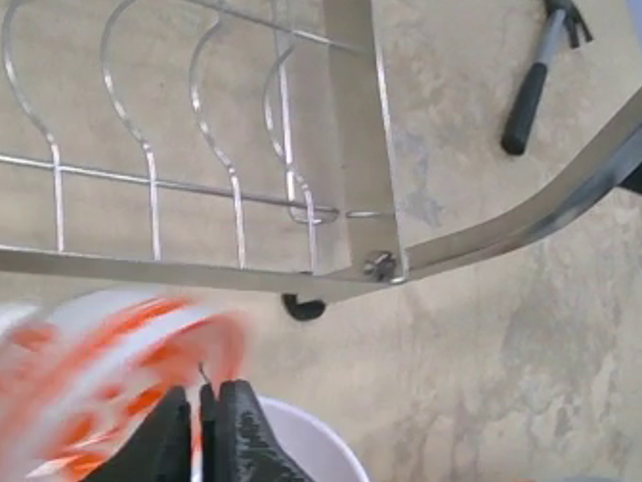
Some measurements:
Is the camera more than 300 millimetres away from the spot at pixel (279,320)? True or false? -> true
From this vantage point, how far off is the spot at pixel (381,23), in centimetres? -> About 49.3 centimetres.
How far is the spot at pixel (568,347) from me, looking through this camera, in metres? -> 0.548 metres.
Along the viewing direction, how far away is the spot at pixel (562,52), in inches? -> Roughly 25.0 inches from the viewpoint.
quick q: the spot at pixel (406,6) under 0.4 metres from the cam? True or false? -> false
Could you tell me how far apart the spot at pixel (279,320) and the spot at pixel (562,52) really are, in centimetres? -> The distance is about 36.6 centimetres.
